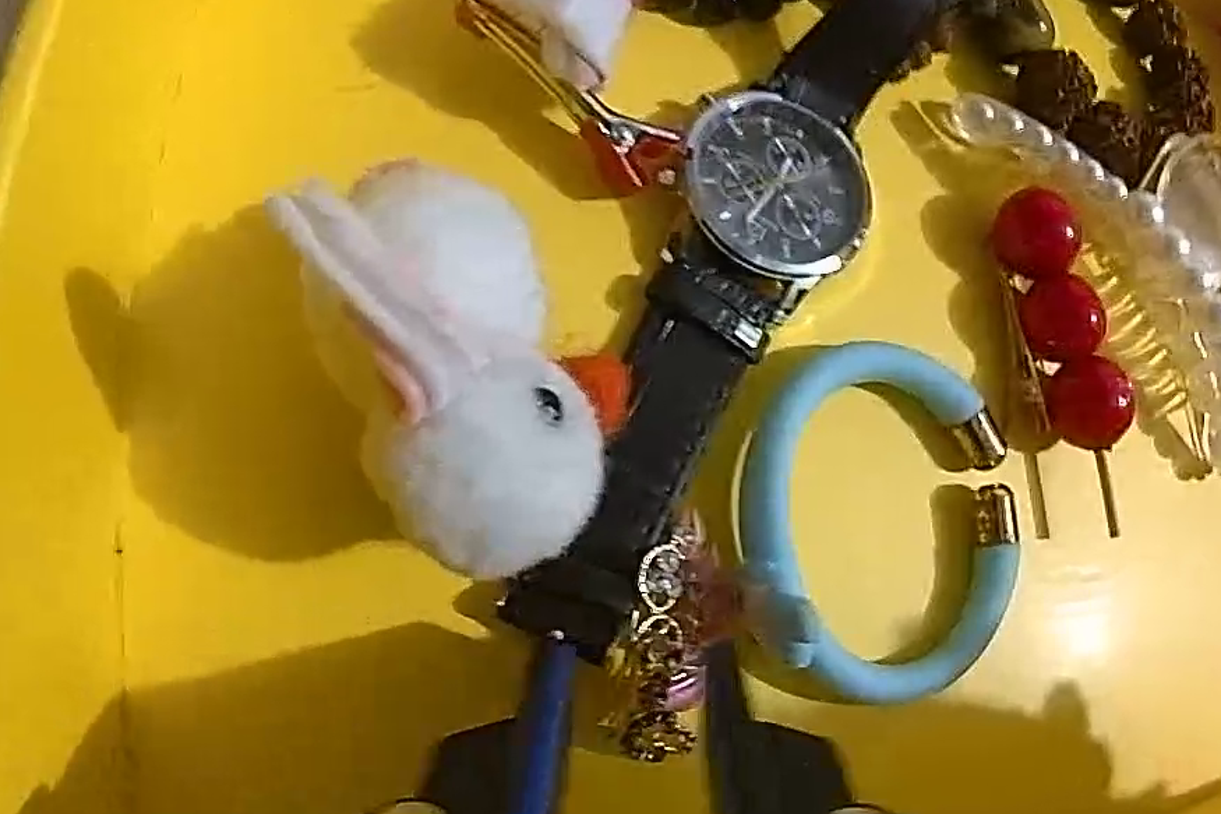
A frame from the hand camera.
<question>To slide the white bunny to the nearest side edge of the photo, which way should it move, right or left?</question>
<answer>Left</answer>
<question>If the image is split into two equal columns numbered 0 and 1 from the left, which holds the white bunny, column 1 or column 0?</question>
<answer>Column 0</answer>
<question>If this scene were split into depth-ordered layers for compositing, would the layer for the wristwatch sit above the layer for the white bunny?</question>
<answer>No</answer>
